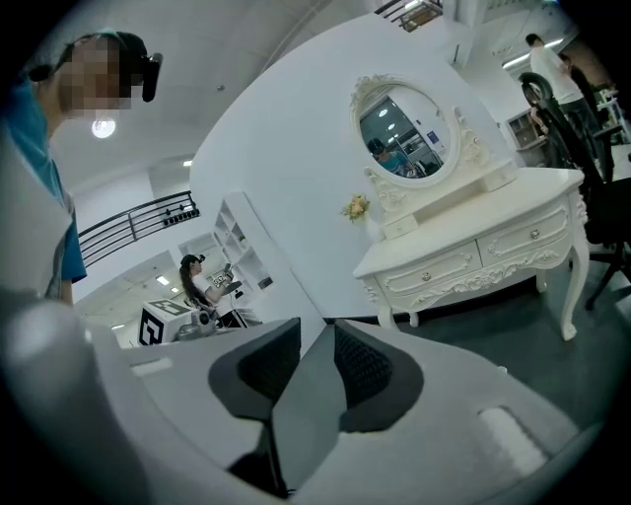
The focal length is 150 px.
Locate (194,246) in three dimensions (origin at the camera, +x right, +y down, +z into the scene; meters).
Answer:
(-2.762, -0.107, 2.885)

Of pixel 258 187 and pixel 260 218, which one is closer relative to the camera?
pixel 258 187

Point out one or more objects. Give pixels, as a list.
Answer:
- dressing table [474, 259]

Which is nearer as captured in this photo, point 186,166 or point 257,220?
point 257,220

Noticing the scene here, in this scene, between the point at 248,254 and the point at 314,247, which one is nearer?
the point at 314,247

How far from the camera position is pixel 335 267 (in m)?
1.251

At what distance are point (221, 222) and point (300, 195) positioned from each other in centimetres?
126.2

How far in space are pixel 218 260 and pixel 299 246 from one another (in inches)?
145.75

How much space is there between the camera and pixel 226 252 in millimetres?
1954

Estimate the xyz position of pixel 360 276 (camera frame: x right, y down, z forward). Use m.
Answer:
(0.196, 0.113, 0.631)

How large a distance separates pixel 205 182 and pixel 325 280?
252.9 cm

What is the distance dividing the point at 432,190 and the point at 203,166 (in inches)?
117.56

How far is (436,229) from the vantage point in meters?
0.510

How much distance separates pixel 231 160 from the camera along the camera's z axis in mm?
1470

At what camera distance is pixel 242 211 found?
1485 millimetres

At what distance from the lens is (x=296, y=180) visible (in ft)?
3.606

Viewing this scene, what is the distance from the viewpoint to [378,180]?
0.766 metres

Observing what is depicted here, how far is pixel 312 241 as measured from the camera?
4.180 ft
